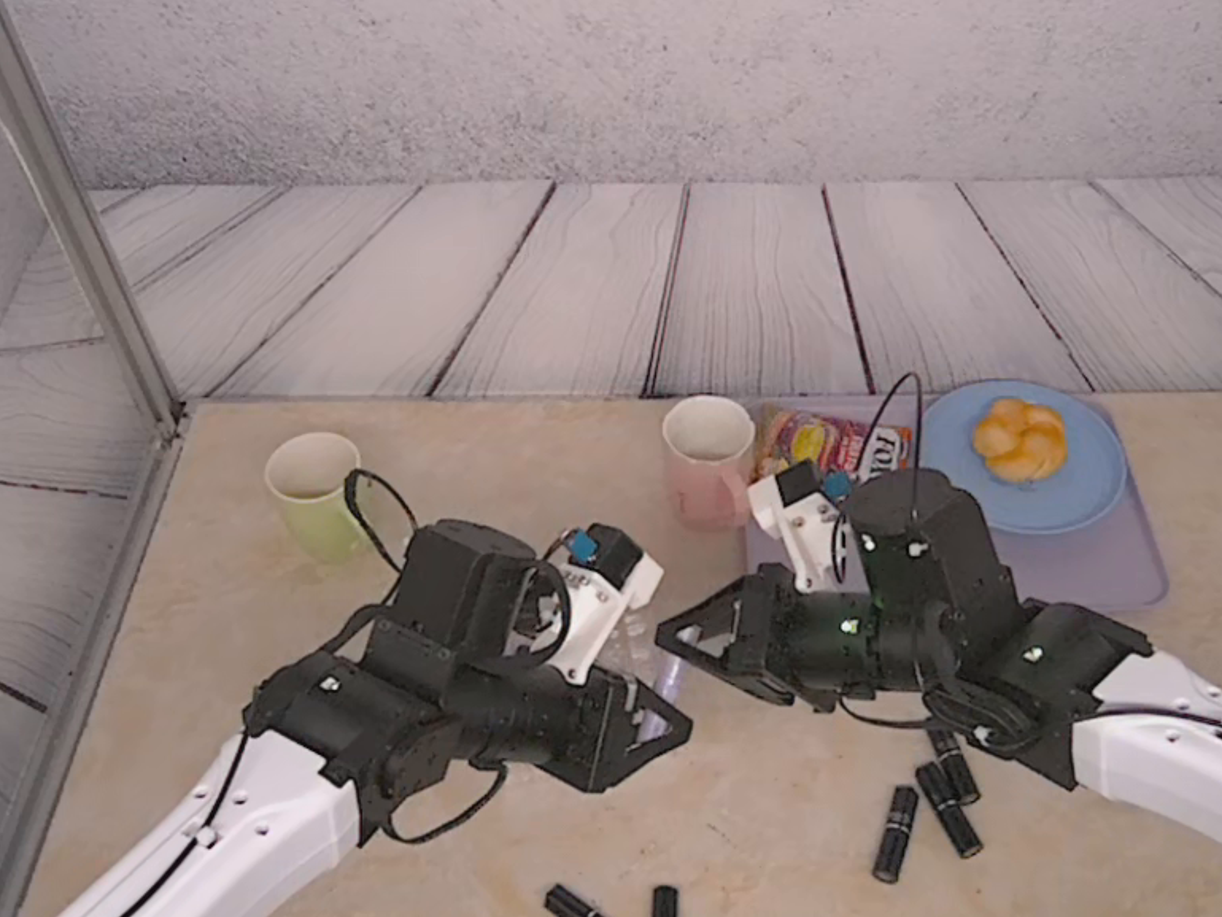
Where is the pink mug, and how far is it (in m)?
(704, 439), 1.072 m
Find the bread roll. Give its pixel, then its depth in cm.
(1020, 442), 115.0 cm
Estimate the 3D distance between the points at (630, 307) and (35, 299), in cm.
53.1
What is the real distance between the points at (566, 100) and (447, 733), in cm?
62.0
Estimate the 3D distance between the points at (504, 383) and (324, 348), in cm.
18.5
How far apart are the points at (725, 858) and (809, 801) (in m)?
0.082
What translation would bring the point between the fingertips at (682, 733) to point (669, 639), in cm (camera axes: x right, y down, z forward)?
-0.8, -6.1, -1.8
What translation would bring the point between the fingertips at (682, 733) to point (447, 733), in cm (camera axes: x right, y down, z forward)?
-11.9, -3.3, -16.5
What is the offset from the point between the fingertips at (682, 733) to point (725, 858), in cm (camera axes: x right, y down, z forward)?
3.5, 12.9, 16.3
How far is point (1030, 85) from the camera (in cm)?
100.5
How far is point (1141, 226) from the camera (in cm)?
111.1
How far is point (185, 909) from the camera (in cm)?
47.4
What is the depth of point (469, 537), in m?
0.628
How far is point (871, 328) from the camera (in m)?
1.199
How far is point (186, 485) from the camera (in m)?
1.180
